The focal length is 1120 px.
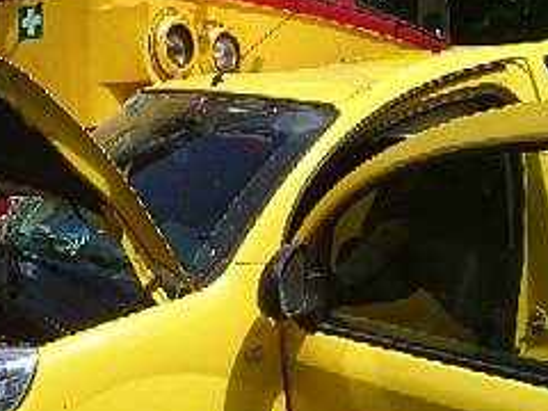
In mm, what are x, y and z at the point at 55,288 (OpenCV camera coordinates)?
(-683, 262, 3471)

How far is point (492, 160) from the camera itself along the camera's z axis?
369 cm

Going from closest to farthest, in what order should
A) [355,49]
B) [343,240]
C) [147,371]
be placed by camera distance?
[147,371], [343,240], [355,49]

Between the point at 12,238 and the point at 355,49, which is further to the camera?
the point at 355,49

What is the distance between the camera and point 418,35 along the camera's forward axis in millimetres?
7211

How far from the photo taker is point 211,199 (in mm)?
3402

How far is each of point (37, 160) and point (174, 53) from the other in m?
1.92

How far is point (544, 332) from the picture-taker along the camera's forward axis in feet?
11.4

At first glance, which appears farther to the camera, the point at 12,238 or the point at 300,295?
the point at 12,238

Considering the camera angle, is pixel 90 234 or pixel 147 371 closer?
pixel 147 371

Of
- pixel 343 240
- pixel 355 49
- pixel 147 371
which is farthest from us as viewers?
pixel 355 49

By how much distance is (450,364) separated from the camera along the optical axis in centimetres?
295

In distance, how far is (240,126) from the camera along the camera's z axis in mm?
3665

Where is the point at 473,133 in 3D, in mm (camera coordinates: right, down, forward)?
(492, -182, 2961)

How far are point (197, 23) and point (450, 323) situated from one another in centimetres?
244

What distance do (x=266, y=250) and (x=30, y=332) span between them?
32.7 inches

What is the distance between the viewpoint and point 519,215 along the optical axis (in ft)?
11.8

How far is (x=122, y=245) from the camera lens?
3.20m

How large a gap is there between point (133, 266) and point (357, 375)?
2.20 feet

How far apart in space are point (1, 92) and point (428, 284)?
143cm

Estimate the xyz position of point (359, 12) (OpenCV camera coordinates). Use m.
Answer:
(0.46, -1.07, 6.36)

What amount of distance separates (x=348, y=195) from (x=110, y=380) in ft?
2.75

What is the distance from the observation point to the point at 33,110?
318cm
